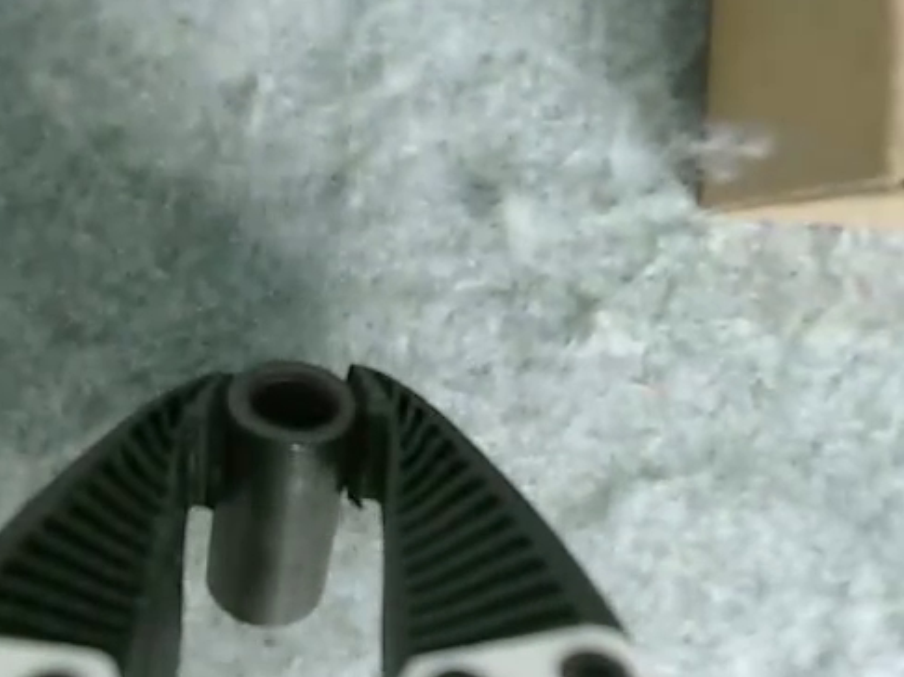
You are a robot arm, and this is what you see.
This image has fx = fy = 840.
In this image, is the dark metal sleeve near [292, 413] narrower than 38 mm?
Yes
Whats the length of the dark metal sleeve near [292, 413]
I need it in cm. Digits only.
3.7
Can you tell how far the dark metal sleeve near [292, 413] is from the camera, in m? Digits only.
0.121
